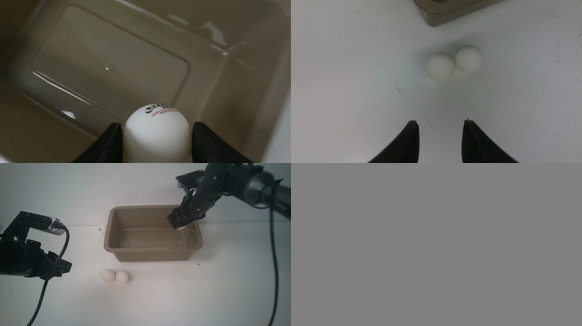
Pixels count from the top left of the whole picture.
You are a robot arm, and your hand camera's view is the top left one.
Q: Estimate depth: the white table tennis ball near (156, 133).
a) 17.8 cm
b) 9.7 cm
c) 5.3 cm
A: b) 9.7 cm
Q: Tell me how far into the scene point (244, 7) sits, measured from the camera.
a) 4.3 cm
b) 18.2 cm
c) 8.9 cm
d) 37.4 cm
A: b) 18.2 cm
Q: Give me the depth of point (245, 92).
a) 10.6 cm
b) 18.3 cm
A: b) 18.3 cm
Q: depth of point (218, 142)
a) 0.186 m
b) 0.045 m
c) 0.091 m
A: c) 0.091 m
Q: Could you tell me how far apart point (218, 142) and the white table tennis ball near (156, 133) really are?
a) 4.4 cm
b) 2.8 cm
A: b) 2.8 cm
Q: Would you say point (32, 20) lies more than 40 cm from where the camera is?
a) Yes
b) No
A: b) No
